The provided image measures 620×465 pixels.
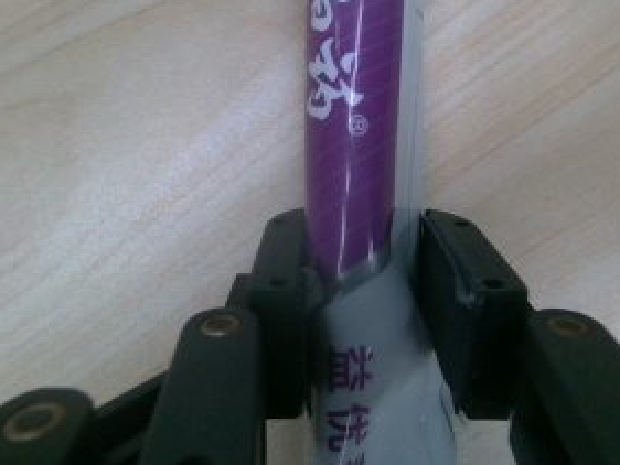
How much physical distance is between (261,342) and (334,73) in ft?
0.14

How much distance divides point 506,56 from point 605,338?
75 mm

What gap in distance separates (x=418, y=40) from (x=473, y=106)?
0.80 inches

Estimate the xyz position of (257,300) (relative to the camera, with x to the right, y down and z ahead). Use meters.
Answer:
(-0.008, 0.010, 0.071)

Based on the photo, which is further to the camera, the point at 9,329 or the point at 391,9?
the point at 9,329

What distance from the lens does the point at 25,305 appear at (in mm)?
108

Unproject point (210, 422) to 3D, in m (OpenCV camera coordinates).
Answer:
(-0.011, 0.021, 0.054)

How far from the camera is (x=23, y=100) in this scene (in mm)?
106

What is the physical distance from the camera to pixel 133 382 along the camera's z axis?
0.363ft

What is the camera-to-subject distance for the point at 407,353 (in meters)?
0.08

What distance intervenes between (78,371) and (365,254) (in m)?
0.07

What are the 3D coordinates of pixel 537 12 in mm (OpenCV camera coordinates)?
(55, -54, 113)

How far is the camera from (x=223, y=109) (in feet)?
0.36

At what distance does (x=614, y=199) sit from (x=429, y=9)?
0.07 meters

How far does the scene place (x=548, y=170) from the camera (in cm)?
11.4

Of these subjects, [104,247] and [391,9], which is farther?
[104,247]

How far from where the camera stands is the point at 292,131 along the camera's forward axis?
11.1cm

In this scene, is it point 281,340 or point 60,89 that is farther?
point 60,89

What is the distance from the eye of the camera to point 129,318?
0.11m

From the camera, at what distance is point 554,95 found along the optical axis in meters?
0.11
